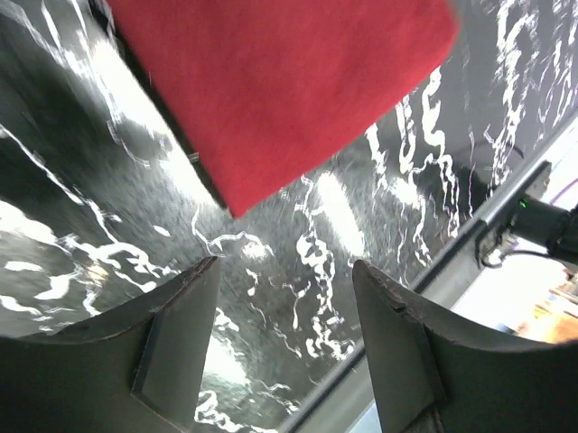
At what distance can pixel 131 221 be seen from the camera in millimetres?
198

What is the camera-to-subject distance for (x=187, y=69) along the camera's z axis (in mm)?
168

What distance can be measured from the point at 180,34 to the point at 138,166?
71mm

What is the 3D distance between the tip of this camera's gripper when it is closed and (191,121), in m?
0.092

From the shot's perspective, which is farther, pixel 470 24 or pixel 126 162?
pixel 470 24

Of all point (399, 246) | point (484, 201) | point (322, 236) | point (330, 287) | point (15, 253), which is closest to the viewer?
point (15, 253)

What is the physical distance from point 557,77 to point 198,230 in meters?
0.522

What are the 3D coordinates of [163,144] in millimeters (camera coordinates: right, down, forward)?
(-70, -41, 192)

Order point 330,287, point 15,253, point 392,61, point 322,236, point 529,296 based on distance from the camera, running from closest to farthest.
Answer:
point 15,253, point 392,61, point 322,236, point 330,287, point 529,296

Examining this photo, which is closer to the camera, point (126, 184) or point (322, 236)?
point (126, 184)

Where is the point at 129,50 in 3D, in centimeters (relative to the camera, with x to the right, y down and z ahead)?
(-7.6, -8.1, 16.5)

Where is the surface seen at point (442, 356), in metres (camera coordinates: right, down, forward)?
(0.027, 0.025, 0.063)

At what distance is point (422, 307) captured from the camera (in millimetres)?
92

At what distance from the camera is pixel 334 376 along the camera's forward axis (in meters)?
0.425

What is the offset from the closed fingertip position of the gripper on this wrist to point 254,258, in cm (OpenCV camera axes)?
(-2.5, 1.0, 11.7)

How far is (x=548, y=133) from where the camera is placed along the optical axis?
53.0 centimetres

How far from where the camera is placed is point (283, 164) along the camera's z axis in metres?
0.217

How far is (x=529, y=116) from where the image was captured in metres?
0.465

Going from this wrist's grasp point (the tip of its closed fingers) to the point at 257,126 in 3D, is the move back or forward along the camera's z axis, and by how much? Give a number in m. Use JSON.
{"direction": "forward", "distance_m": 0.049}

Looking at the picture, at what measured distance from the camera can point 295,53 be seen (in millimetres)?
187

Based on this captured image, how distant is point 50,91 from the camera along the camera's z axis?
15.3 centimetres

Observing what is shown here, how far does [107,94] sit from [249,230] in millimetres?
124

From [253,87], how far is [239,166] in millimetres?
44

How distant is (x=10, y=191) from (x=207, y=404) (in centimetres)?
23.2

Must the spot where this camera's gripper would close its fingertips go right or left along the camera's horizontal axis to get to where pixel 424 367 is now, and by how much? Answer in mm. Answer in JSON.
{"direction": "right", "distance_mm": 29}

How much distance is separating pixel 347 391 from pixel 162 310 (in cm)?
43.4

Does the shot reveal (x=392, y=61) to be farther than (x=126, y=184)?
Yes
